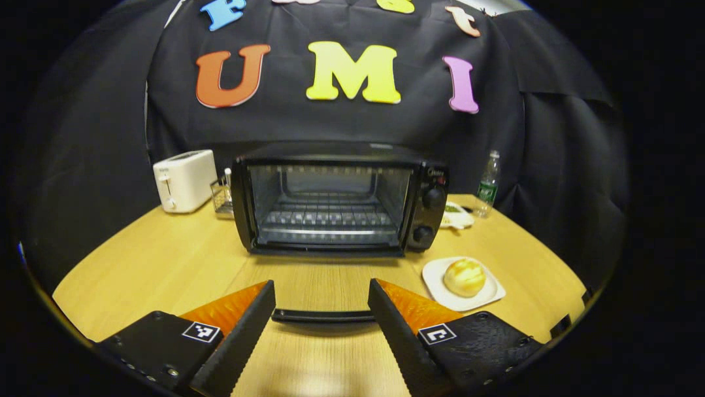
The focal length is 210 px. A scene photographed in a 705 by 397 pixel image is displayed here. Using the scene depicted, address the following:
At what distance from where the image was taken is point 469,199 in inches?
25.60

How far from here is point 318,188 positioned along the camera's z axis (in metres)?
0.507

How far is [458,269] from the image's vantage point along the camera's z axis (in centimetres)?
27.6

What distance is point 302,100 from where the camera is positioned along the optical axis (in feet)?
1.966

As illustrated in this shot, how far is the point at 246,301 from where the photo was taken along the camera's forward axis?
0.330 ft

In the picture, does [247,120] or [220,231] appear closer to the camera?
[220,231]

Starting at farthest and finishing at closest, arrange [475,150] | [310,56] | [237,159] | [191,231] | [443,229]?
1. [475,150]
2. [310,56]
3. [443,229]
4. [191,231]
5. [237,159]

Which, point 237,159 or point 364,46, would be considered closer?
point 237,159

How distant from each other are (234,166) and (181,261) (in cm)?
23.0

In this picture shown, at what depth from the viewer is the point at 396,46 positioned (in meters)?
0.582

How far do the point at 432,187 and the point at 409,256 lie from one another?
0.153 m

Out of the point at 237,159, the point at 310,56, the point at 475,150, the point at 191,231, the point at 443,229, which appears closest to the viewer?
the point at 237,159

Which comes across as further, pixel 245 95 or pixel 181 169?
pixel 245 95

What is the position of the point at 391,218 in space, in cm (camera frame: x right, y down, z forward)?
(7.3, 4.3, 38.6)

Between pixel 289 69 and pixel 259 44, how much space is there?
0.194m

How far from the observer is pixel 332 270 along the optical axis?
316mm

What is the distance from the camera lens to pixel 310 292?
263 mm

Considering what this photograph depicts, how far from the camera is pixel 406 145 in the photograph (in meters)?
0.688

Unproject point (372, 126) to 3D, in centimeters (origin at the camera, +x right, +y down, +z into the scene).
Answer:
(7.0, -26.8, 65.3)

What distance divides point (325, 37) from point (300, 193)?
2.184ft

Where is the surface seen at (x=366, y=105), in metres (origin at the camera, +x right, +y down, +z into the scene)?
(0.053, -0.347, 0.630)

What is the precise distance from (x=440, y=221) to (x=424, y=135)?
0.479 meters

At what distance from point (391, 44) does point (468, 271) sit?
846 millimetres
